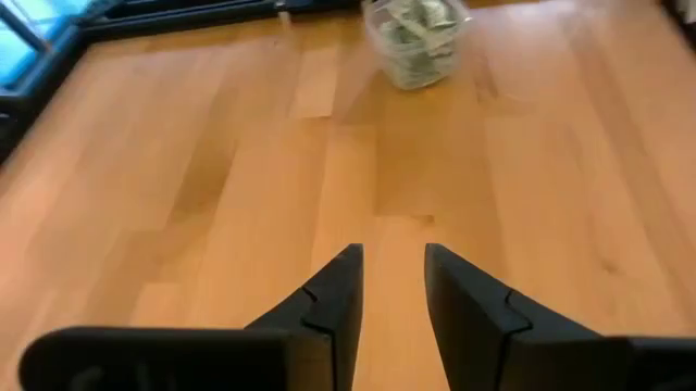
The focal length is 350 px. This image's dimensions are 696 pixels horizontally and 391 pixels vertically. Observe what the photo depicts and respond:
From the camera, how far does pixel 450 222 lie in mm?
268

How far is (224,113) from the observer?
38.1 centimetres

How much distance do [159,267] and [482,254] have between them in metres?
0.257

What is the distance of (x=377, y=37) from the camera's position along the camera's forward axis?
316 millimetres

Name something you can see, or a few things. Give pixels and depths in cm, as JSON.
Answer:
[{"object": "bin", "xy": [417, 39], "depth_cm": 30.7}]

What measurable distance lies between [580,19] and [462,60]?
13.2 centimetres

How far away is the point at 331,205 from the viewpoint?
294 millimetres

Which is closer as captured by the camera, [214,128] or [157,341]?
[157,341]

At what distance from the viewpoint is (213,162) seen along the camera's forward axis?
0.345 m

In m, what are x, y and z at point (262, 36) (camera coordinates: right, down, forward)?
(-0.113, -0.207, 0.446)

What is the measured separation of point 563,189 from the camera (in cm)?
26.5

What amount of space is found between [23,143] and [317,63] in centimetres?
36.3

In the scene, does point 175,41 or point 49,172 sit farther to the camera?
point 175,41

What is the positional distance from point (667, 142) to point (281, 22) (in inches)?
16.76

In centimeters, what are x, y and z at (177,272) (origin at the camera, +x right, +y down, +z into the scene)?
(-14.1, 6.0, 28.6)

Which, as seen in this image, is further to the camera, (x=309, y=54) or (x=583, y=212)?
(x=309, y=54)

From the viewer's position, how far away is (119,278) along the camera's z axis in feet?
0.959

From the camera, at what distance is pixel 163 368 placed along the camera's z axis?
0.119ft
